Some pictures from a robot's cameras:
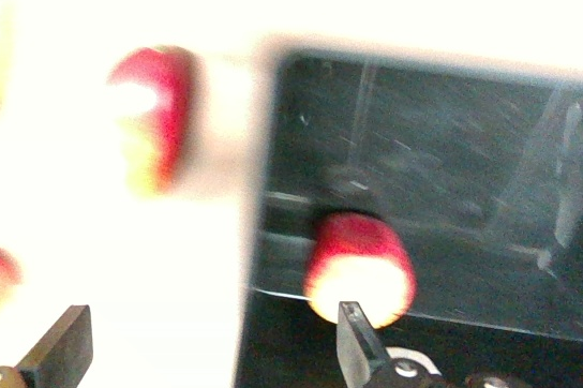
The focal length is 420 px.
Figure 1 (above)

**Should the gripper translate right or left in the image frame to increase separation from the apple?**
right

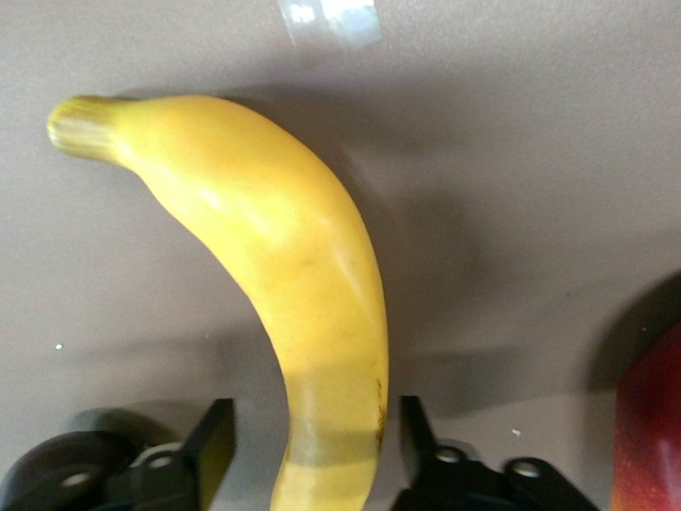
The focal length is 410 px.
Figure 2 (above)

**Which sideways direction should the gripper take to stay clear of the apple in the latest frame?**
left

